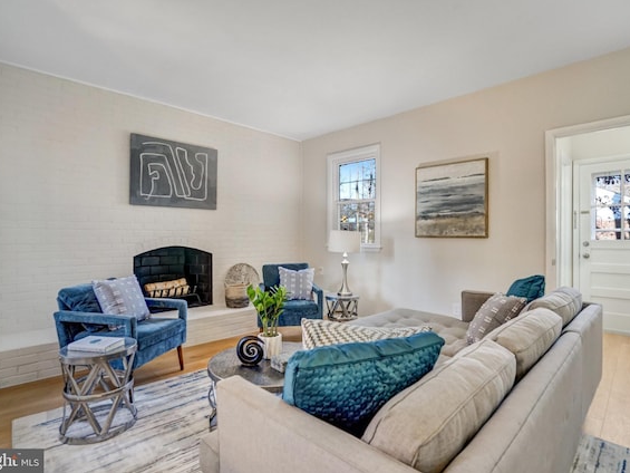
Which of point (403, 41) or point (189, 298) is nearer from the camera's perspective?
point (403, 41)

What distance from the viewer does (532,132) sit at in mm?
3075

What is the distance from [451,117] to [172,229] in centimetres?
325

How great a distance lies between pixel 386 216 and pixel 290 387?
138 inches

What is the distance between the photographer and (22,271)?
10.0 feet

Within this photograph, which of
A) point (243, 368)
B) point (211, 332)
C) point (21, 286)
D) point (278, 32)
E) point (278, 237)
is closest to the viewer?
point (243, 368)

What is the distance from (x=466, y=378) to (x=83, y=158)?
3720 mm

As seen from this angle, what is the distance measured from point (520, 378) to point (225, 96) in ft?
11.5

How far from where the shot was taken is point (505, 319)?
6.43ft

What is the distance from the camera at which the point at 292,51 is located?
2.72m

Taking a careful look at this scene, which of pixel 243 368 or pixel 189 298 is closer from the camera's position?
pixel 243 368

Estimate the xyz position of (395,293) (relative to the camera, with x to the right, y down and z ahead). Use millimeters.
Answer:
(953, 681, 4104)

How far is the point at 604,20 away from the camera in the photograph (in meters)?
2.26

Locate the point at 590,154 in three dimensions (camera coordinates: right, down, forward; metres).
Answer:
(3.39, -1.01, 4.20)

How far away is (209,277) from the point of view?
4.24m

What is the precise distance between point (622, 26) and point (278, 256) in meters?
4.10

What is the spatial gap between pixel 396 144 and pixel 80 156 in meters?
3.28

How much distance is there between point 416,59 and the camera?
9.21 feet

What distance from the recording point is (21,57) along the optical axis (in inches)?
114

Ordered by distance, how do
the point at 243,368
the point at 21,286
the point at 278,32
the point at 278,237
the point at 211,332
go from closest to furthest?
the point at 243,368
the point at 278,32
the point at 21,286
the point at 211,332
the point at 278,237

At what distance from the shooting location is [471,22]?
2.31 metres

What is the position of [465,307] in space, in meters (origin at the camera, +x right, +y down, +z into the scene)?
(1.22, 0.57, 2.79)

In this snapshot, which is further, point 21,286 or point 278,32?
point 21,286
